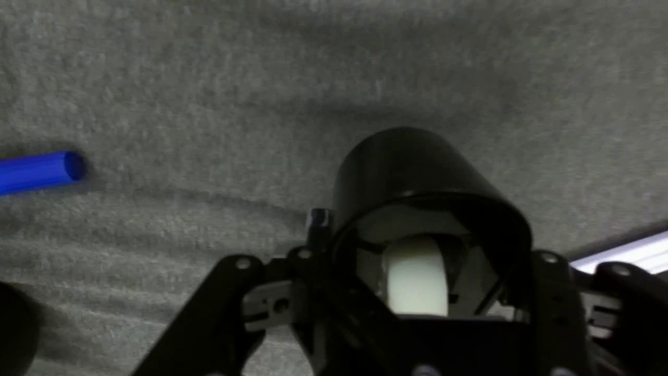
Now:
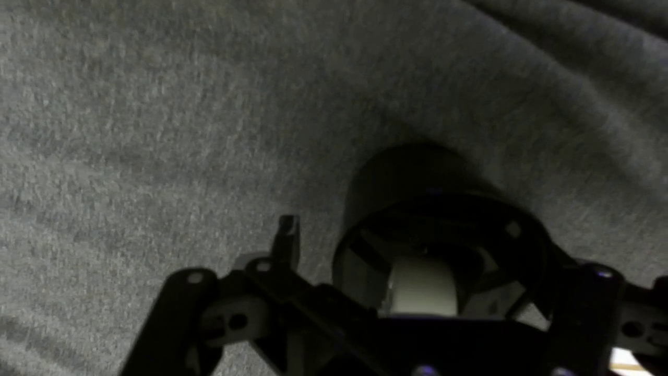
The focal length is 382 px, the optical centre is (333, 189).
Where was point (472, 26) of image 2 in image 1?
out of view
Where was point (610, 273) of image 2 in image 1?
on the gripper
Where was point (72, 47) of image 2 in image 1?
out of view
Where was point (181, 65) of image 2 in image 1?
out of view
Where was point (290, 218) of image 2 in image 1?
on the gripper
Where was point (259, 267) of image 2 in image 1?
on the gripper
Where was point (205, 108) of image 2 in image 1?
out of view
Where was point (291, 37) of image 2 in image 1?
out of view
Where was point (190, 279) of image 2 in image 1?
on the gripper
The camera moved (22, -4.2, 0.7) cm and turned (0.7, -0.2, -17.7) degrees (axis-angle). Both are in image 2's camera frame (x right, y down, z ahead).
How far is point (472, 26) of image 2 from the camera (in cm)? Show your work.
Match in image 1: out of view, so can't triangulate
Depth by eye: about 14.6 cm
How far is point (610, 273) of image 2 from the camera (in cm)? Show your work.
Match in image 1: it moves with the camera, so can't triangulate
Depth by eye: about 11.3 cm
